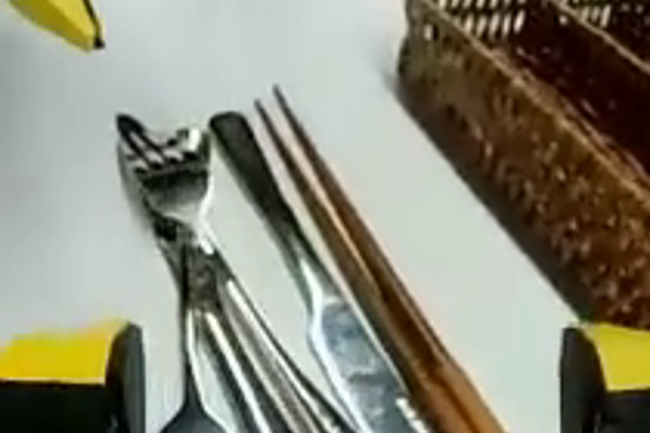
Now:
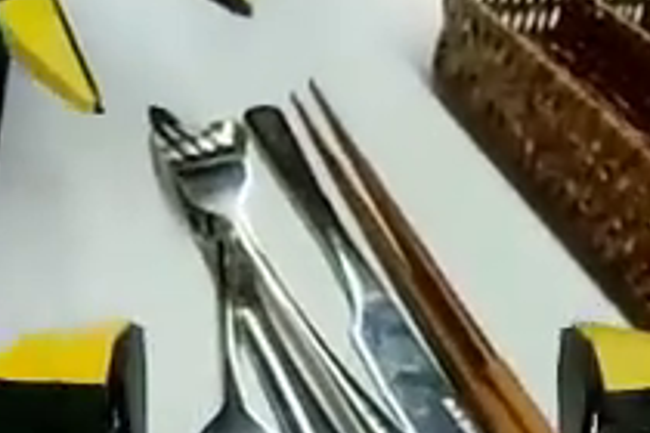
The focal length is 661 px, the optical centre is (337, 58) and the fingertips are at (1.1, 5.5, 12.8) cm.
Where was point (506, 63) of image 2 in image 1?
[465, 68]
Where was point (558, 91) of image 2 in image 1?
[515, 95]
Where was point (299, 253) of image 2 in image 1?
[259, 258]
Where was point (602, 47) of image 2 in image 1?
[565, 51]
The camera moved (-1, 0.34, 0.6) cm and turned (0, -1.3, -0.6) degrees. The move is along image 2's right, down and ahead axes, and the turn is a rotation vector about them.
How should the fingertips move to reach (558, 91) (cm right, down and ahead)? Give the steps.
In image 1: (515, 95)
Lens distortion: too large to triangulate
Depth ≈ 24.8 cm
Right of the camera ≈ 8.6 cm
Down from the camera ≈ 1.3 cm
Offset = (right, down, depth) − fingertips = (8.6, 1.3, 24.8) − (1.1, 5.5, 12.8) = (7.5, -4.2, 12.0) cm
Between the fingers? no
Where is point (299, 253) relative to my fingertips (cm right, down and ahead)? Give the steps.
In image 1: (259, 258)
Lens distortion: too large to triangulate
Depth ≈ 22.2 cm
Right of the camera ≈ -1.3 cm
Down from the camera ≈ 6.8 cm
Offset = (right, down, depth) − fingertips = (-1.3, 6.8, 22.2) − (1.1, 5.5, 12.8) = (-2.4, 1.3, 9.4) cm
Between the fingers? no
